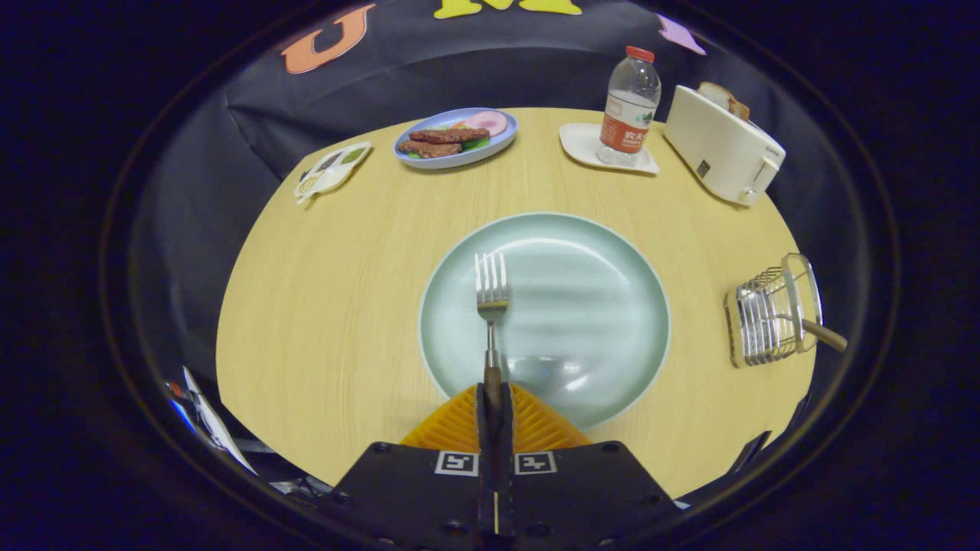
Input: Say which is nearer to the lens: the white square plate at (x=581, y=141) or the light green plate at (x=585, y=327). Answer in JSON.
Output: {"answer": "light green plate"}
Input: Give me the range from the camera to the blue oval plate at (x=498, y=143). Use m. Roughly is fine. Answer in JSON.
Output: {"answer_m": 0.29}
